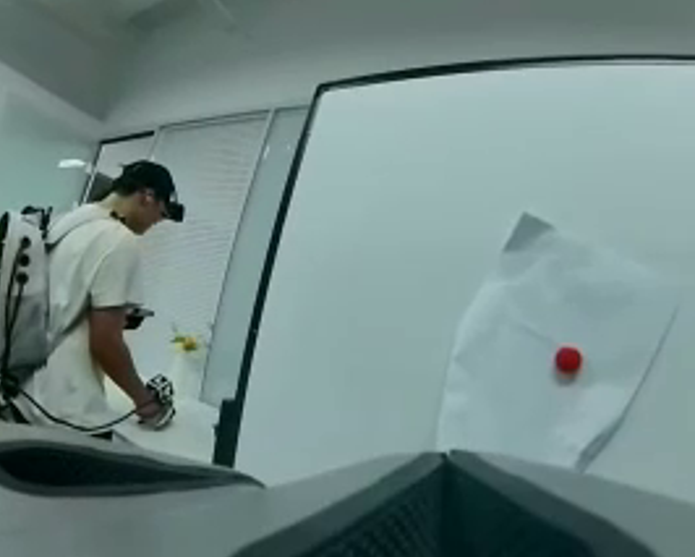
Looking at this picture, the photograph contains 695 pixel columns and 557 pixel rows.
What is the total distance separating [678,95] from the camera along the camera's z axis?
357 millimetres

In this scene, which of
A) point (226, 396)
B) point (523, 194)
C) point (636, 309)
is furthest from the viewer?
point (226, 396)

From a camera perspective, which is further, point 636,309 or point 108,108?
point 108,108

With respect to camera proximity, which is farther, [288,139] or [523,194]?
[288,139]

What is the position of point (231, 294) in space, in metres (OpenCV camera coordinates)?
(-0.543, 0.074, 1.876)

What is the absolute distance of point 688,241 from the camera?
32.8cm

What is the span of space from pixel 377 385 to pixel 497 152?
34.2cm

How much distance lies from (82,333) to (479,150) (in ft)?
3.833

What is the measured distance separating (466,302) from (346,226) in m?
0.216

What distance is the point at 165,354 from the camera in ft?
6.648

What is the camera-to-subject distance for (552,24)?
1373mm

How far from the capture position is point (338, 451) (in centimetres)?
50.2

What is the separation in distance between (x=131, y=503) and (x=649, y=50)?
6.283 feet

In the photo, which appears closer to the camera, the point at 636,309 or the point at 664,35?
the point at 636,309

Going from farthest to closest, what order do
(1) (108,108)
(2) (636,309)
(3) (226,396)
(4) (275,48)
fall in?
1. (1) (108,108)
2. (4) (275,48)
3. (3) (226,396)
4. (2) (636,309)

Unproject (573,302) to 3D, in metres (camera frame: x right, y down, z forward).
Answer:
(0.247, 0.029, 0.388)

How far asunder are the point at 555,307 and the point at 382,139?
1.167 ft

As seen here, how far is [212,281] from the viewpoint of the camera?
1.956m

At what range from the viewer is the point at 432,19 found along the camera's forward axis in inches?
66.03

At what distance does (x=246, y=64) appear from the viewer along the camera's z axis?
88.69 inches

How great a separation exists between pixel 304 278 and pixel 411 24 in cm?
172.6

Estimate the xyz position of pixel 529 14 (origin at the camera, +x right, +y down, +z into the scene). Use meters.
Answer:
(0.768, -1.210, 1.436)

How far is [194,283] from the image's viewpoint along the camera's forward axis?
2.023 meters
